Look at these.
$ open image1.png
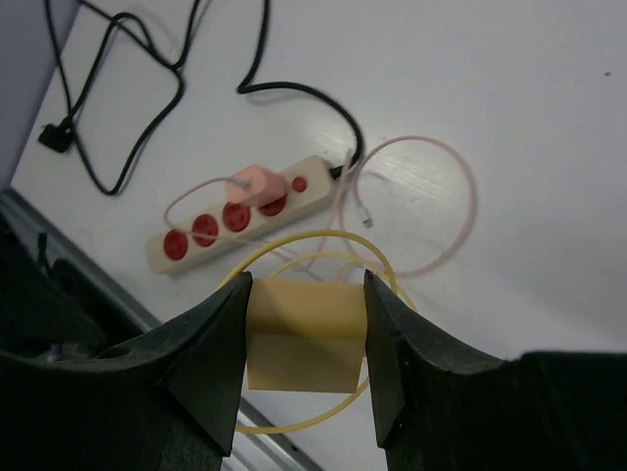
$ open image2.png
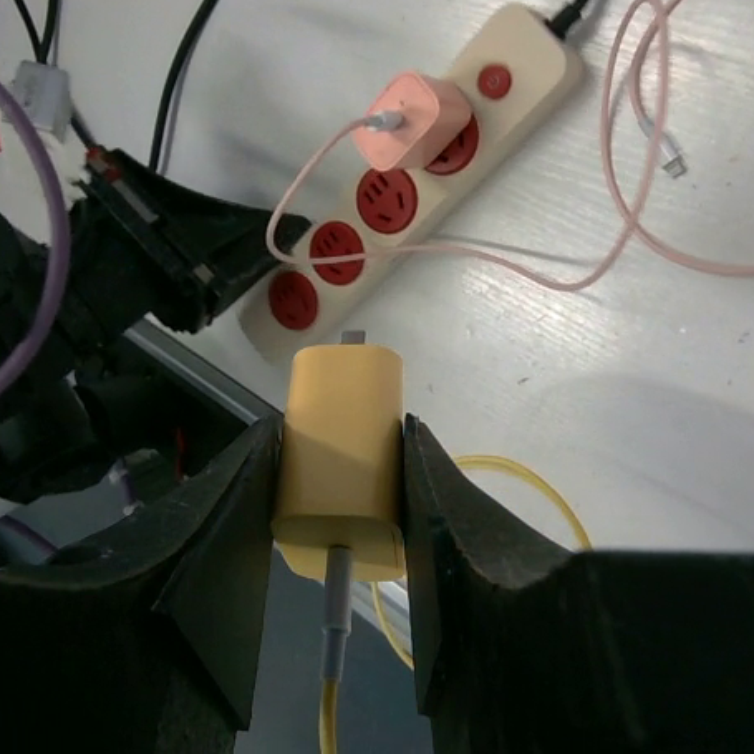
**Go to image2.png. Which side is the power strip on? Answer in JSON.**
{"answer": "right"}

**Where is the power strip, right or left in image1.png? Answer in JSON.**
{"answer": "left"}

